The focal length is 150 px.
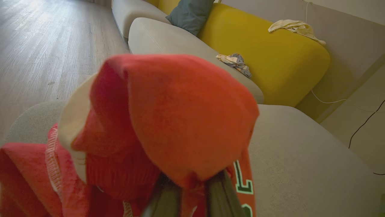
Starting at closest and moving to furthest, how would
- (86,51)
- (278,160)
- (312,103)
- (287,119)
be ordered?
(278,160), (287,119), (312,103), (86,51)

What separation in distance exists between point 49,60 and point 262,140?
1.234 meters

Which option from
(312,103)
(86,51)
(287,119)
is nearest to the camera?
(287,119)

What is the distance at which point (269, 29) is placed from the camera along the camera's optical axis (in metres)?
0.858

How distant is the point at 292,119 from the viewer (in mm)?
585

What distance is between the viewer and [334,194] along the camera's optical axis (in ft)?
1.070

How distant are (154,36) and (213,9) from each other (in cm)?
65.8

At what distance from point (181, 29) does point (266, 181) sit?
1.203m

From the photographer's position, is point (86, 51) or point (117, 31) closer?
point (86, 51)

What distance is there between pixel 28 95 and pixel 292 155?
1.054 meters

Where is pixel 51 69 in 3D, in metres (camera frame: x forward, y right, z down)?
(0.840, -0.814, -0.229)

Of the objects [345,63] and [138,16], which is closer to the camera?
[345,63]

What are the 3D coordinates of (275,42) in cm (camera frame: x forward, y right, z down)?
(82.1, 46.7, -37.1)

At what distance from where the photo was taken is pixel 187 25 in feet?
4.120

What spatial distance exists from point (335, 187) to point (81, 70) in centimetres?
127.0

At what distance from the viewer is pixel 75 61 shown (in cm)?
97.2

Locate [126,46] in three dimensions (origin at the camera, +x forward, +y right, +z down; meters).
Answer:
(1.444, -0.634, -0.609)

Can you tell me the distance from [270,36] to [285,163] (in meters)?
0.776

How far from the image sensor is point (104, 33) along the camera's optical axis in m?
1.503

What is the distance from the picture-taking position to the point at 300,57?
2.396ft

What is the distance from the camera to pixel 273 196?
0.262m

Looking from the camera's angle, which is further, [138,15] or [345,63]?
[138,15]

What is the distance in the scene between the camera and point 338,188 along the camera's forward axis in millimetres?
350
